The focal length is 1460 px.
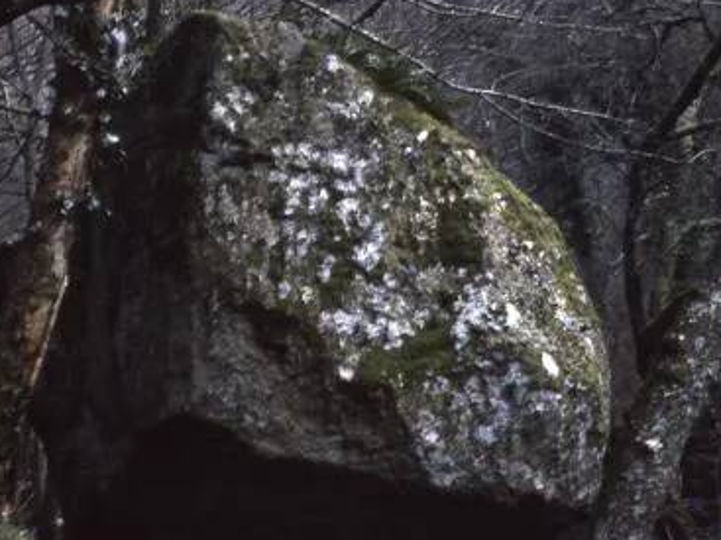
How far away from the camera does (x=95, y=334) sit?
18.9 feet

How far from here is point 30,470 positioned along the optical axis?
35.1 ft

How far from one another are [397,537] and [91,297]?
1548 mm

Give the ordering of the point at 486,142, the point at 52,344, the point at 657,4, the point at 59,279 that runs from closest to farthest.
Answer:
the point at 59,279 < the point at 52,344 < the point at 657,4 < the point at 486,142

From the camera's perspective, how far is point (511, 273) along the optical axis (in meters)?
5.44

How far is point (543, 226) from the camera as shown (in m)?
5.72

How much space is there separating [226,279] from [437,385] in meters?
0.83

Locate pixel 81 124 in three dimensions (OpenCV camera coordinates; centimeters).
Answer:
(-91, -47, 478)

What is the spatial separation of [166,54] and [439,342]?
62.2 inches

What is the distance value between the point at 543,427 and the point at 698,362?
2.22 ft

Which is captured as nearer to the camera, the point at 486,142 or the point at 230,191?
the point at 230,191

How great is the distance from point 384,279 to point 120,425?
1.11 m

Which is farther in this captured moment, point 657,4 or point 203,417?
point 657,4

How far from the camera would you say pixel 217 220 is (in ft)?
17.0

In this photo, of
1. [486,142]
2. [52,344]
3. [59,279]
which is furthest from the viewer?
[486,142]

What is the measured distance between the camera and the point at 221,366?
16.5ft

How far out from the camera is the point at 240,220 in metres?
5.20

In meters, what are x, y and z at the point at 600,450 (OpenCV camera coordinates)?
(0.89, 0.67, 5.44)

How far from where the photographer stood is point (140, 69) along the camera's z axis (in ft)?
19.2

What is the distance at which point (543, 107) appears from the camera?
706 centimetres

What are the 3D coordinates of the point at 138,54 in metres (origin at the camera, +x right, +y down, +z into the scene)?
(-0.88, -0.85, 5.83)

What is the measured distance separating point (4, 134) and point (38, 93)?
154 centimetres

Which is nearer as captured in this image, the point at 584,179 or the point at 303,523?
the point at 303,523
